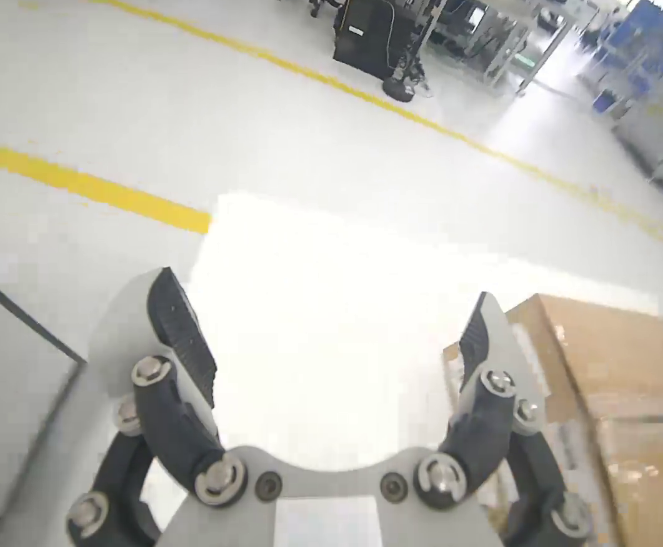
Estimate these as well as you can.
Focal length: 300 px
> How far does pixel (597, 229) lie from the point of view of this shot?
about 213.7 cm
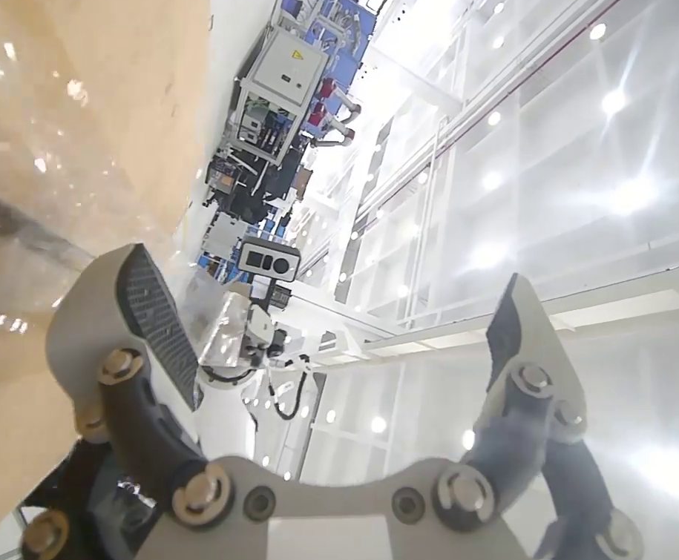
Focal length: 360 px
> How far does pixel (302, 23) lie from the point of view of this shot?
about 486.6 cm
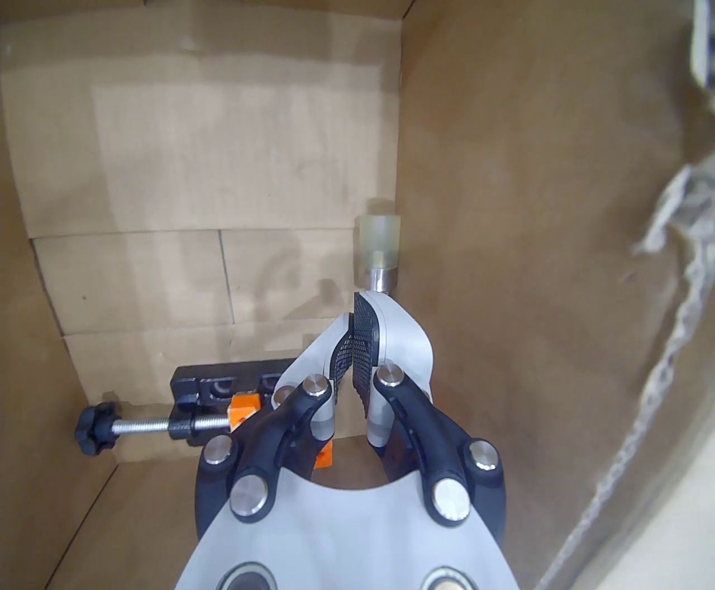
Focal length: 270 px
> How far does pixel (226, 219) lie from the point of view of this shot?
about 16.3 cm
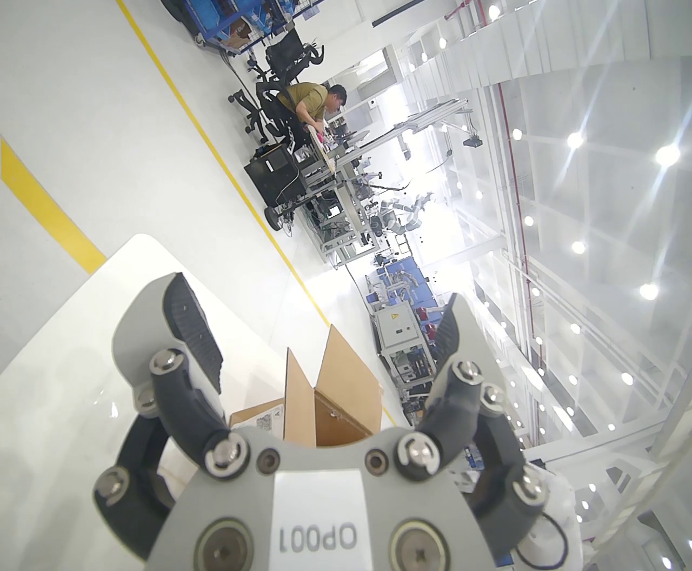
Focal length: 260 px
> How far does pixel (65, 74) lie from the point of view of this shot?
about 99.7 cm
